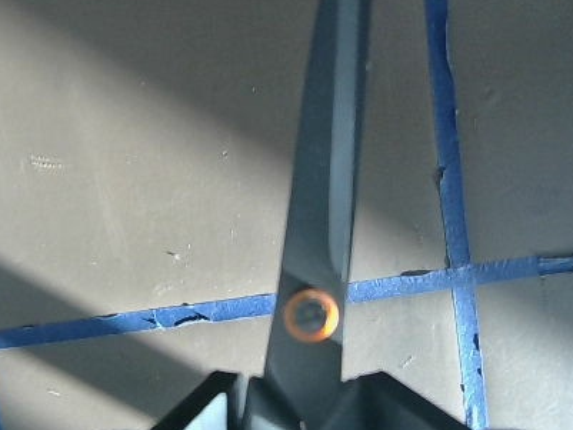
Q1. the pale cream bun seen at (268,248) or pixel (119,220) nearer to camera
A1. No pale cream bun in this image

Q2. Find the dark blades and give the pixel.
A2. (325,219)

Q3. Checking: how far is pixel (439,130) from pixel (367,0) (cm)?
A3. 18.5 cm

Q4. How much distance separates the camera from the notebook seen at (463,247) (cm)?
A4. Can't see any notebook

